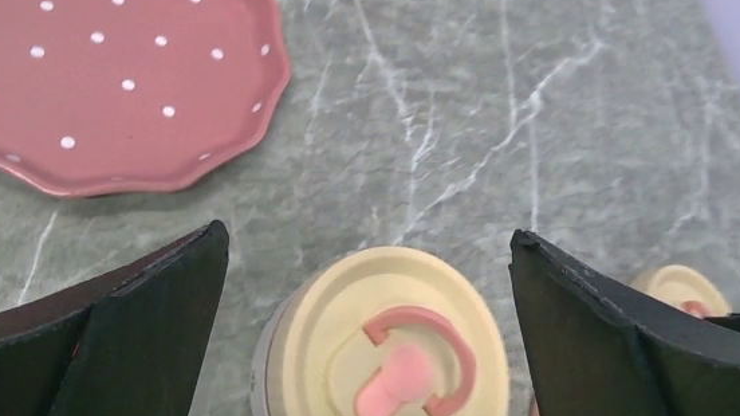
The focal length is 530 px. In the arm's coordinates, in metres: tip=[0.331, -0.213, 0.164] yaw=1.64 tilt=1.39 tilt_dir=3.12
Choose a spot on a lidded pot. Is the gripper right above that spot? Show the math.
Lidded pot: pixel (385, 373)
Going straight down, the gripper lands at: (237, 331)
Gap right in the picture ≈ 0.053 m
Gap up in the picture ≈ -0.023 m
Picture right, in the arm's axes = (cos(yaw), sin(yaw)) = (cos(1.64), sin(1.64)) = (-0.069, 0.998)
Picture up, in the arm's axes = (-sin(yaw), cos(yaw)) = (-0.998, -0.069)
Move = gap right * picture right + gap up * picture up = 0.053 * (-0.069, 0.998) + (-0.023) * (-0.998, -0.069) = (0.019, 0.054) m
New position = tip + move = (0.331, -0.213) + (0.019, 0.054) = (0.350, -0.159) m
Length of the move = sqrt(0.019^2 + 0.054^2) = 0.057 m
Lined up (within 0.02 m)? 0.057 >= 0.02, so no
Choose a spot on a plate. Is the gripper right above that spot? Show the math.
Plate: pixel (97, 53)
Going straight down, the gripper lands at: (237, 331)
Gap right in the picture ≈ -0.099 m
Gap up in the picture ≈ 0.134 m
Picture right, in the arm's axes = (cos(yaw), sin(yaw)) = (cos(1.64), sin(1.64)) = (-0.069, 0.998)
Picture up, in the arm's axes = (-sin(yaw), cos(yaw)) = (-0.998, -0.069)
Move = gap right * picture right + gap up * picture up = -0.099 * (-0.069, 0.998) + 0.134 * (-0.998, -0.069) = (-0.127, -0.108) m
New position = tip + move = (0.331, -0.213) + (-0.127, -0.108) = (0.204, -0.321) m
Length of the move = sqrt((-0.127)^2 + (-0.108)^2) = 0.167 m
Lined up (within 0.02 m)? 0.167 >= 0.02, so no
